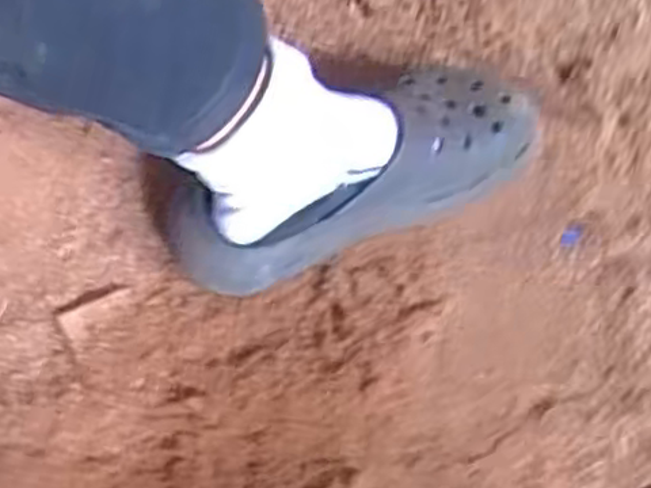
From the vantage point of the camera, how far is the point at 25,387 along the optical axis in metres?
0.58

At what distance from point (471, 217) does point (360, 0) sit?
19.5 centimetres

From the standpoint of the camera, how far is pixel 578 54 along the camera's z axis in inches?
29.19

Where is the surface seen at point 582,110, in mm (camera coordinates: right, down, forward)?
(184, -96, 715)

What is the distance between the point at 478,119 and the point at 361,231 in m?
0.11

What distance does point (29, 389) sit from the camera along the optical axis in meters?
0.58

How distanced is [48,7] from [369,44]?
1.254 feet

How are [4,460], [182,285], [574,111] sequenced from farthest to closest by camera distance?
[574,111] → [182,285] → [4,460]

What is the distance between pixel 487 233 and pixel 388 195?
10.1 centimetres

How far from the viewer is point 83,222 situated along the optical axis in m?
0.63

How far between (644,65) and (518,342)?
0.798ft

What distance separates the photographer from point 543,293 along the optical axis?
2.189ft

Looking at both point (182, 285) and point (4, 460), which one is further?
point (182, 285)

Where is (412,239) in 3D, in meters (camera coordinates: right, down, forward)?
(0.059, -0.002, 0.660)

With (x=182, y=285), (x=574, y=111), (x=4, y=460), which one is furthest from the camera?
(x=574, y=111)

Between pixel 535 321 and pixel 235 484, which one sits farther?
pixel 535 321

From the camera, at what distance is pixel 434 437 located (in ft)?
1.98

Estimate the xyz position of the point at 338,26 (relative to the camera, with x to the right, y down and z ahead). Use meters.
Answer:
(0.008, -0.165, 0.729)

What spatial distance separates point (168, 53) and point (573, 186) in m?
0.36

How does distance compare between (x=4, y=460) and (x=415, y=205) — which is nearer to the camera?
(x=4, y=460)

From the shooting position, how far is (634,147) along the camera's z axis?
2.335ft

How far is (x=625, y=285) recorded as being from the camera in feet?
2.22

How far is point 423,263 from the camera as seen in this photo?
2.160 ft
